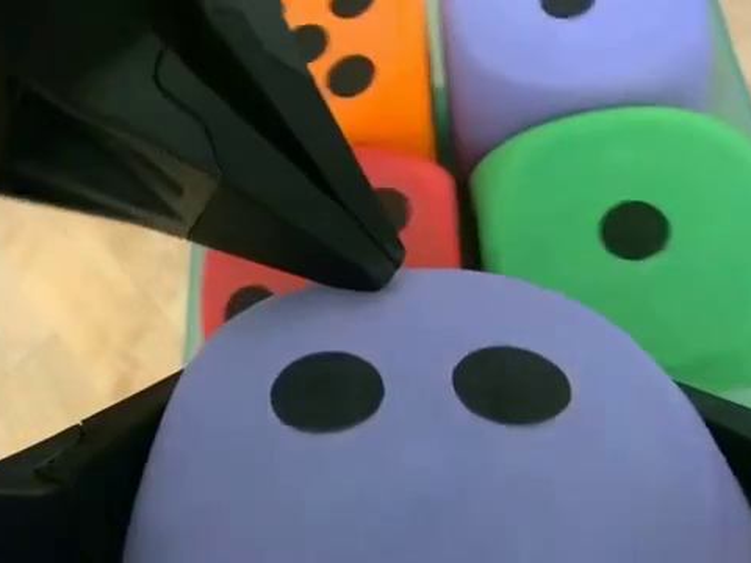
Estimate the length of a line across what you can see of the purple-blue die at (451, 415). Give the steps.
Actual size ~ 7.7 cm
Endpoints: (163, 415), (700, 415)
Apparent size = 700 - 163 = 537 px
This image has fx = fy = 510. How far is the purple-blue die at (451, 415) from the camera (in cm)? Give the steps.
Depth = focal length * actual size / apparent size = 510 * 7.7 / 537 = 7.3 cm
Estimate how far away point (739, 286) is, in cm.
11.8
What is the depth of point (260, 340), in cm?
8.4
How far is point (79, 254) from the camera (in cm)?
27.2
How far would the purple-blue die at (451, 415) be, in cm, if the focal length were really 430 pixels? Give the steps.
Depth = focal length * actual size / apparent size = 430 * 7.7 / 537 = 6.2 cm
